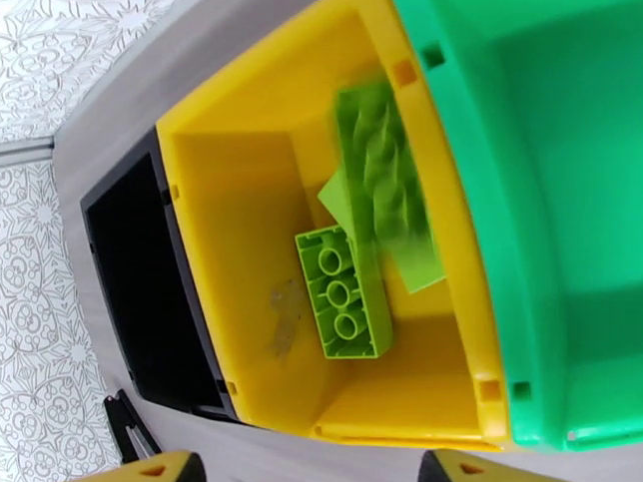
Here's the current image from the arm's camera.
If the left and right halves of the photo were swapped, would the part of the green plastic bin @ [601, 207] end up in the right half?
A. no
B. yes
A.

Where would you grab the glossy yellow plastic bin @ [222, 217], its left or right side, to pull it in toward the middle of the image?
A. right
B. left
A.

